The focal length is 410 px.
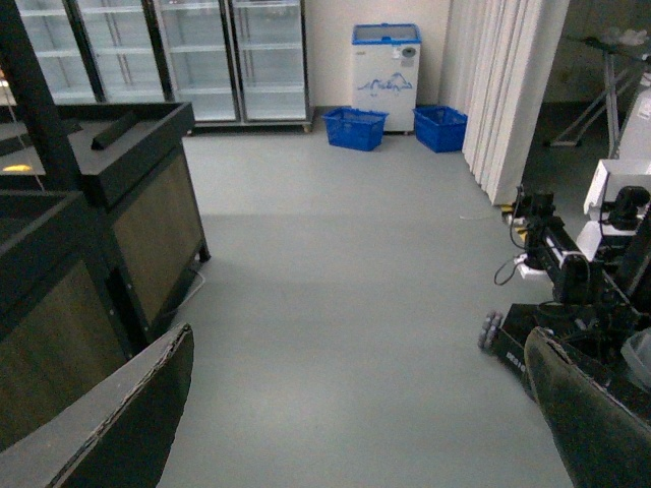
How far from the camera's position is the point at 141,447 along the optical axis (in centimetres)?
7.7

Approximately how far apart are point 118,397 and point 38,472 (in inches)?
0.63

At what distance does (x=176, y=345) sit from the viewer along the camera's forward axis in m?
0.089

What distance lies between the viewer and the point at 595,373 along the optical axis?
7.9 centimetres

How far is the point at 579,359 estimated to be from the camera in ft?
0.273

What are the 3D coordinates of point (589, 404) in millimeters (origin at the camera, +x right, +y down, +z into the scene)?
(51, 30, 78)

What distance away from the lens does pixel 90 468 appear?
6.3 cm

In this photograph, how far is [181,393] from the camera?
0.302 ft

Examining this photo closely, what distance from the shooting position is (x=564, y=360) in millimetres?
85

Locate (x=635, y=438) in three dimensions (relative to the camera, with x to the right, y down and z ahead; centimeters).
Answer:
(5.3, 3.2, 6.9)

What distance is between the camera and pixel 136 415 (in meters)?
0.075

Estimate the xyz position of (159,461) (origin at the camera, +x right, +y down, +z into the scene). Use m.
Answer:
(-0.035, 0.045, 0.084)

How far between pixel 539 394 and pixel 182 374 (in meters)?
0.083

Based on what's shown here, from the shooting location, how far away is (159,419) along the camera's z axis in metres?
0.082
